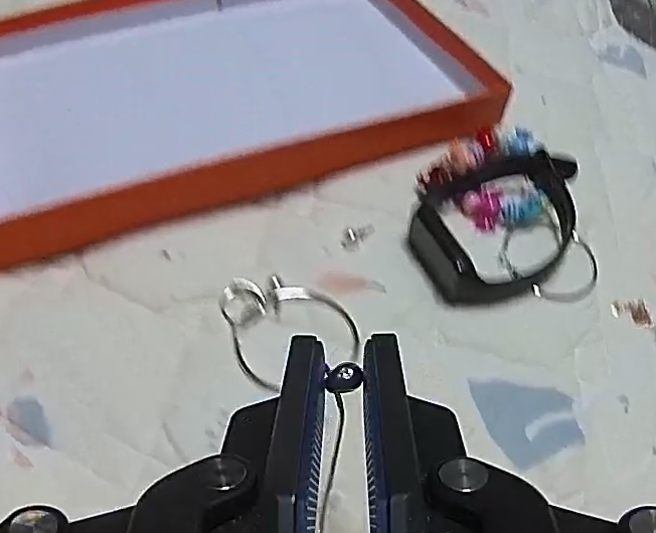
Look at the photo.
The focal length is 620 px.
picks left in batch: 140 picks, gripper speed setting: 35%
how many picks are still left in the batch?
140 picks
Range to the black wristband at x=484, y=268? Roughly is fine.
282 millimeters
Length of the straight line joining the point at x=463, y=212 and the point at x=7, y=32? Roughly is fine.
320 millimeters
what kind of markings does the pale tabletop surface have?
It has scattered irregular patches, mostly bluish-grey with some pinkish ones.
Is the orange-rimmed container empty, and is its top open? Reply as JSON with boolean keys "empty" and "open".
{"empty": true, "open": true}
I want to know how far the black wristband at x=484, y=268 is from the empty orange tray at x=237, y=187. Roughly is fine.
123 millimeters
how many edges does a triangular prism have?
A triangular prism has 9 edges.
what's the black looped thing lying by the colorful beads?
It looks like a black fitness band or smart wristband.
